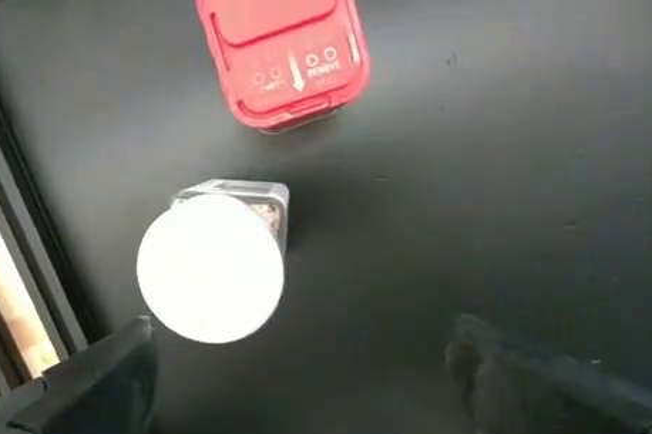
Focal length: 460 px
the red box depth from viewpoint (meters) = 0.161
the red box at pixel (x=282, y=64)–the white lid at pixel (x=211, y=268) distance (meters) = 0.077
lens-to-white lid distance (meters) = 0.142
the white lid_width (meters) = 0.045
